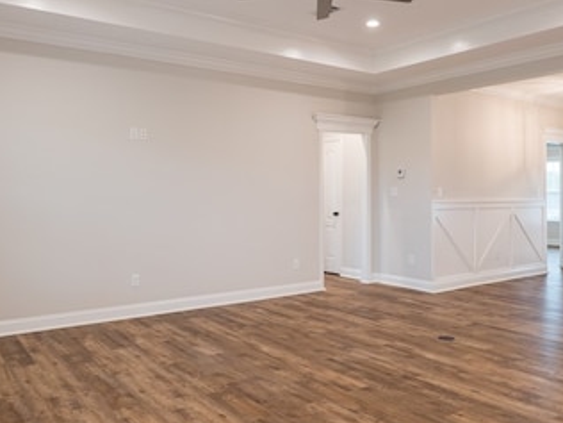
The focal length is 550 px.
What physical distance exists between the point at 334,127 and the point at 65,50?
3.36m

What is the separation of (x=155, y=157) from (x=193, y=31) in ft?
4.46

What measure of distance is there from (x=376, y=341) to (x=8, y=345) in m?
3.09

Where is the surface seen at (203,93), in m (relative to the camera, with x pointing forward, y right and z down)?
(6.09, -0.85, -1.32)

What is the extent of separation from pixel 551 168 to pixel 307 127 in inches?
311

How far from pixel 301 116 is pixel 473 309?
3064 mm

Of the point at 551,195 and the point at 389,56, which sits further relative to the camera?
the point at 551,195

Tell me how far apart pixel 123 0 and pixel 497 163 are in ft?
18.0

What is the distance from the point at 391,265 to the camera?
24.5 ft

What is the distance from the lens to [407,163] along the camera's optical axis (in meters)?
7.18

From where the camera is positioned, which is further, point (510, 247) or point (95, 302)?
point (510, 247)

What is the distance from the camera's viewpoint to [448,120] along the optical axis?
7.02 m

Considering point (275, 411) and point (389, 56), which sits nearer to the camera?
point (275, 411)

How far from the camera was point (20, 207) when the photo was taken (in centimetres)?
508

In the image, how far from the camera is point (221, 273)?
6272mm

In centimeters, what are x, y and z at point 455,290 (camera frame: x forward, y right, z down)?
(699, 226, 101)

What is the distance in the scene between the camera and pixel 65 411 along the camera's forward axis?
10.8ft

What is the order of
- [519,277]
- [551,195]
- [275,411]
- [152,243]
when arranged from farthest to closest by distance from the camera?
[551,195] > [519,277] > [152,243] > [275,411]

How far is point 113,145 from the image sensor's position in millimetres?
5536

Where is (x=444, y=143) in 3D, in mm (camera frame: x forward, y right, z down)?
(6994, 2140, -891)

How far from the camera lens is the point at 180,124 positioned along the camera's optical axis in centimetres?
594

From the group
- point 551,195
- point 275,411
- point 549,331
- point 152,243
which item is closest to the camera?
point 275,411

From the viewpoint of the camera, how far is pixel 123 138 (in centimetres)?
560
